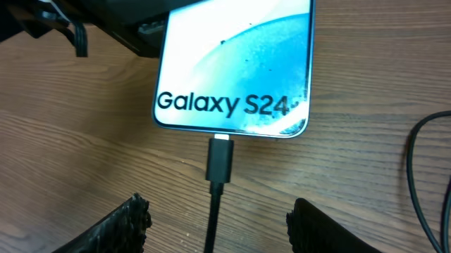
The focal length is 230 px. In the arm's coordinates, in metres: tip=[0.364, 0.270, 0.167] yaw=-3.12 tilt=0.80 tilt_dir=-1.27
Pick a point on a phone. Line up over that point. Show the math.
Phone: at (232, 91)
Spot straight below the gripper: (266, 206)
Gap right in the image ~ 0.006 m (measured parallel to the ground, though from here the point appears left of the landing spot)
Gap up in the image ~ 0.052 m
Image right, in the arm's axes = (cos(yaw), sin(yaw)) = (cos(-3.12), sin(-3.12)) = (-1.000, -0.022)
Image up, in the arm's axes = (-sin(yaw), cos(yaw)) = (0.022, -1.000)
Move = gap right * image right + gap up * image up = 0.006 * (-1.000, -0.022) + 0.052 * (0.022, -1.000) = (-0.005, -0.052) m
Target = tip + move = (0.364, 0.270) + (-0.005, -0.052) = (0.359, 0.218) m
Distance to move = sqrt((-0.005)**2 + (-0.052)**2) = 0.052 m
Lined up to begin with (within 0.02 m)? 0.052 >= 0.02, so no
